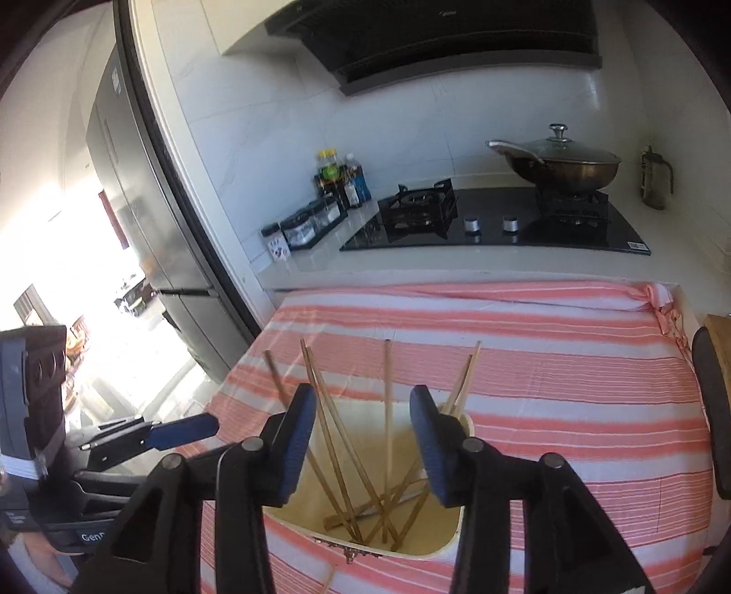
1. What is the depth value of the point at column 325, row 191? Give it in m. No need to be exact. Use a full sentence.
Measured from the camera, the point at column 325, row 191 is 0.95 m away.
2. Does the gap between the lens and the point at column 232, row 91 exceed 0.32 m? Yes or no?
yes
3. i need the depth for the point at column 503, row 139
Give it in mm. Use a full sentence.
The camera sees the point at column 503, row 139 at a depth of 701 mm.
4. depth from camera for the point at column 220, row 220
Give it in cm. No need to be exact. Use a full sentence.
The range from the camera to the point at column 220, row 220 is 65 cm.
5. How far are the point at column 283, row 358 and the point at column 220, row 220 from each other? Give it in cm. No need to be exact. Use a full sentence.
The straight-line distance between the point at column 283, row 358 and the point at column 220, row 220 is 42 cm.
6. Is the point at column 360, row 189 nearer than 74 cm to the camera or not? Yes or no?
no
